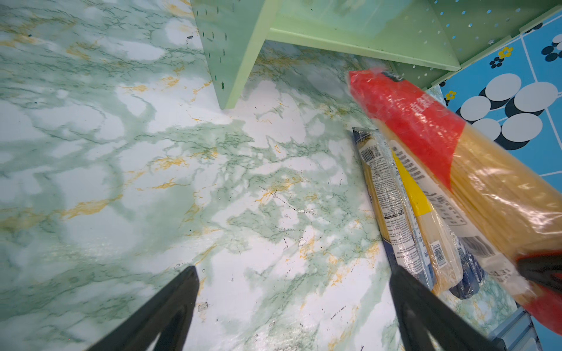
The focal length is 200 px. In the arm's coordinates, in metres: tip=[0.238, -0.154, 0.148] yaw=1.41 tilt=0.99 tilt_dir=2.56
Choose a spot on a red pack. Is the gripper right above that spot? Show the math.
Red pack: pixel (425, 143)
Going straight down, the gripper lands at: (221, 264)
Offset right in the picture ≈ 0.132 m
Offset up in the picture ≈ 0.095 m
Picture right, in the arm's axes = (cos(yaw), sin(yaw)) = (cos(1.41), sin(1.41)) = (0.160, 0.987)
Picture up, in the arm's axes = (-sin(yaw), cos(yaw)) = (-0.987, 0.160)
Move = offset right × picture right + offset up × picture up = 0.132 × (0.160, 0.987) + 0.095 × (-0.987, 0.160) = (-0.073, 0.145) m
New position = tip + move = (0.238, -0.154) + (-0.073, 0.145) = (0.165, -0.009) m
Distance to move = √((-0.073)² + 0.145²) = 0.162 m
Lined up (within 0.02 m)? 0.162 ≥ 0.02, so no
